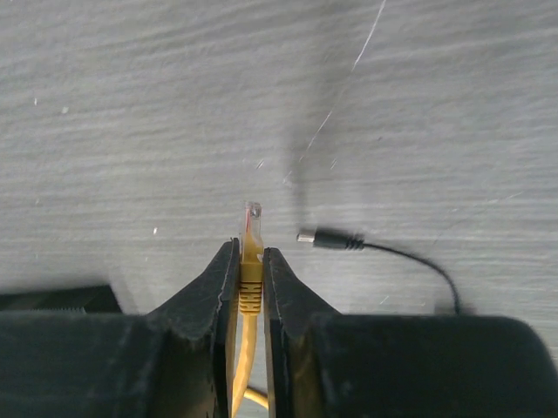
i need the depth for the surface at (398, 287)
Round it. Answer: The depth is 8 in.
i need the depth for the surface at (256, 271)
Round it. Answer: The depth is 5 in.
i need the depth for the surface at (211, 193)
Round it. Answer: The depth is 9 in.
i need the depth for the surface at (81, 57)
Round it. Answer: The depth is 8 in.
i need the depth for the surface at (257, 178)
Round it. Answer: The depth is 8 in.
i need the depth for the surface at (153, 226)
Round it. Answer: The depth is 9 in.
